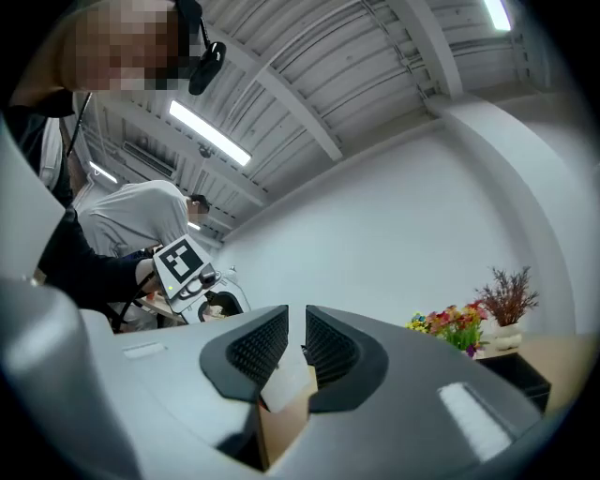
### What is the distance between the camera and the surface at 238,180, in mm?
Approximately 2382 mm.

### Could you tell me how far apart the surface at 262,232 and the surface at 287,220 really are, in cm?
The distance is about 70.3 cm.

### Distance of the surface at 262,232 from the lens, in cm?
261.1 cm from the camera.

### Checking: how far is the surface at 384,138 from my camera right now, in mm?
That's 1280 mm.

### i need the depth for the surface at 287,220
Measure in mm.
Around 2167 mm.

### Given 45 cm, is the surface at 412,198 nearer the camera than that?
nope

